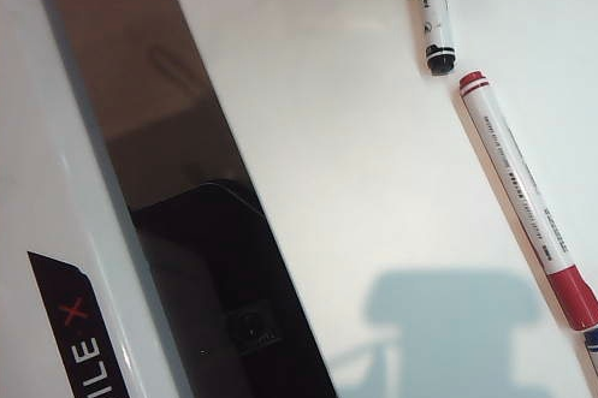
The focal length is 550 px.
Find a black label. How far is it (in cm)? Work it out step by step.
Pixel: (96, 380)
Edges: (69, 380), (117, 363)
Apparent size = sqrt((117 - 69)**2 + (380 - 363)**2) = 51 px
Physical size ~ 2.6 cm
Depth = focal length * physical size / apparent size = 550 * 2.6 / 51 = 28.0 cm
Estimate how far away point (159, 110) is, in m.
1.173
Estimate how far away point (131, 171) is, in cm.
116.0
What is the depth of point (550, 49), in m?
0.307
